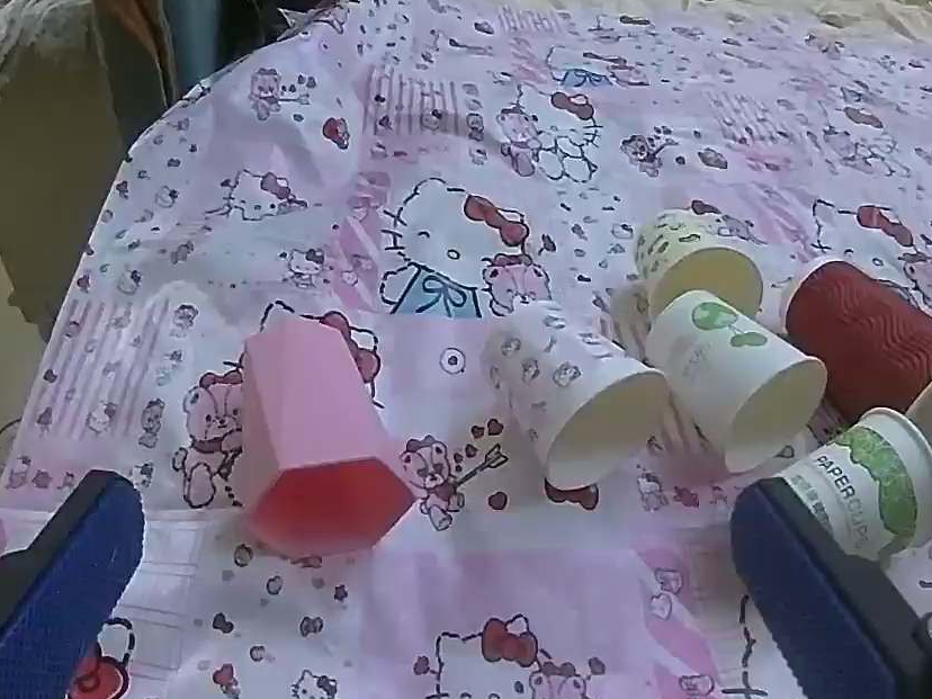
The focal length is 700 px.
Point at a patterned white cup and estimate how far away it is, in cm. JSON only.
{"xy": [576, 392], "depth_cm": 28.2}
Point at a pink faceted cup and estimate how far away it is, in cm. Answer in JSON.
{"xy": [315, 447], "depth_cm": 25.0}
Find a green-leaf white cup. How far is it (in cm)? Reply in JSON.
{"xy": [734, 374], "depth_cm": 29.9}
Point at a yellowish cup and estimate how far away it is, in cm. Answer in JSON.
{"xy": [690, 257], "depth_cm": 36.0}
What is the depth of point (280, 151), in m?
0.509
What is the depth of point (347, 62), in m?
0.608
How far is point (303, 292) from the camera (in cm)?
40.0
